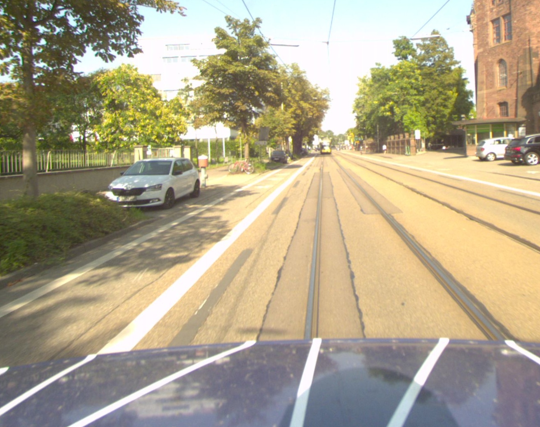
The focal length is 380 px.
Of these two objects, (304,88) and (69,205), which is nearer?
(69,205)

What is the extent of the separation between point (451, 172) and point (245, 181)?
37.1 feet

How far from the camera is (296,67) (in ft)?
160

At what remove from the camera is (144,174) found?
12.8m

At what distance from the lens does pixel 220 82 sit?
2425 cm

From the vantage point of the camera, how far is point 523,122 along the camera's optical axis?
27.3m

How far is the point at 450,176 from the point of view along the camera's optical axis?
54.0 feet

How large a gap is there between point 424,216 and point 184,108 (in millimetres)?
27637

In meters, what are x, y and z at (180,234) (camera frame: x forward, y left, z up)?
(8.27, 1.78, -0.38)

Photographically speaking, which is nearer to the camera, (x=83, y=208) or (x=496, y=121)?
(x=83, y=208)

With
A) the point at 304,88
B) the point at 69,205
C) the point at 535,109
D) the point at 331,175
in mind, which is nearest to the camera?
the point at 69,205

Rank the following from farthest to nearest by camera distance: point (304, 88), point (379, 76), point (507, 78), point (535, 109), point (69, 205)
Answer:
point (379, 76)
point (304, 88)
point (507, 78)
point (535, 109)
point (69, 205)

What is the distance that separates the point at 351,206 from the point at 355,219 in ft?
5.70

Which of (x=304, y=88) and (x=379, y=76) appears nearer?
(x=304, y=88)

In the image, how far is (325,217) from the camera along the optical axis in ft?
28.9

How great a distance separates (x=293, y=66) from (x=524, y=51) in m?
29.1

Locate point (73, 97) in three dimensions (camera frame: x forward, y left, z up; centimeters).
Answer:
(714, 354, 216)

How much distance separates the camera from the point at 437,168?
72.9ft

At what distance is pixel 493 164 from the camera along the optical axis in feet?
71.9

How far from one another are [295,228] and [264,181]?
12.3 m

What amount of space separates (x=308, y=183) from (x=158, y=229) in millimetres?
8935

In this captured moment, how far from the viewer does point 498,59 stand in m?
29.0

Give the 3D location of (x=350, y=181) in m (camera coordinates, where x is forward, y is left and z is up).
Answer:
(16.59, -3.71, 1.46)
